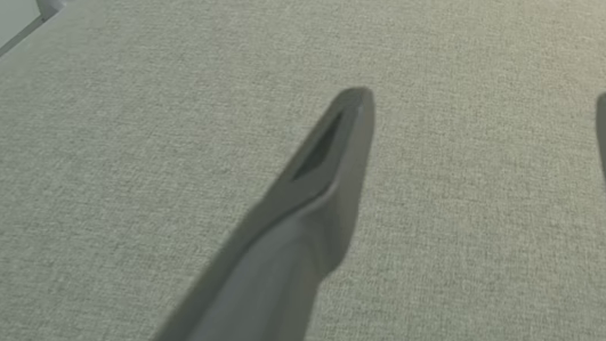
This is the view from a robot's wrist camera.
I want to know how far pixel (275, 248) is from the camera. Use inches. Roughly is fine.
Roughly 3 inches.
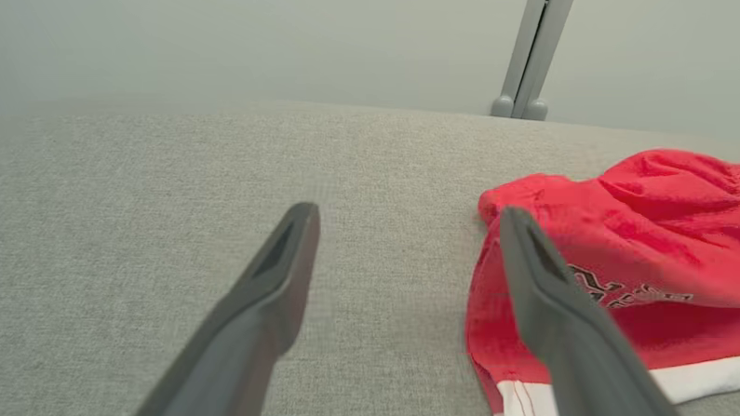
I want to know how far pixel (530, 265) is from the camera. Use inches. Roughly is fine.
Roughly 3 inches.
